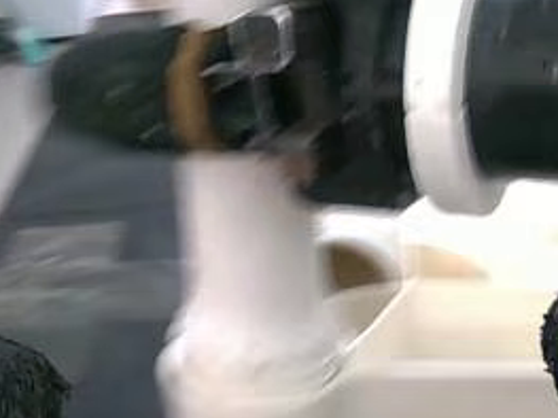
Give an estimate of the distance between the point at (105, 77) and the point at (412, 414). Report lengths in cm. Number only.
13.0
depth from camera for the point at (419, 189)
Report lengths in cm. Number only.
18.8
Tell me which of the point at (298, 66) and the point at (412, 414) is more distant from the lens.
point at (412, 414)
